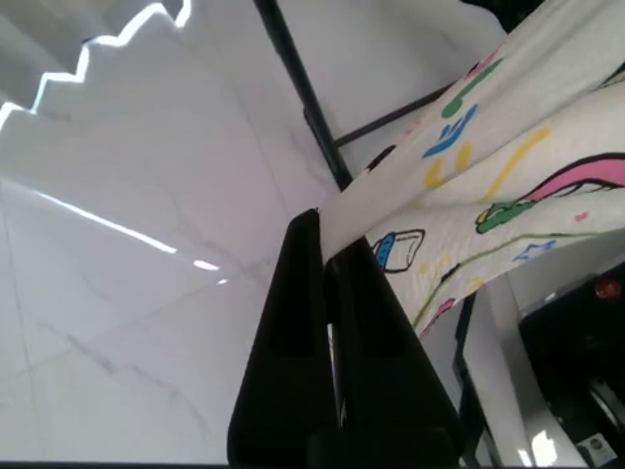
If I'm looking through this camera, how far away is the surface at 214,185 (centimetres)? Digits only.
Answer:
110.4
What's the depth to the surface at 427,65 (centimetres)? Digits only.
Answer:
106.7
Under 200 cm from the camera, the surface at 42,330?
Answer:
yes
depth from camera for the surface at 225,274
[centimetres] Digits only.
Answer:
104.0
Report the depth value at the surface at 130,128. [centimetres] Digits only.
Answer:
120.1
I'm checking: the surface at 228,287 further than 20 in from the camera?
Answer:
yes
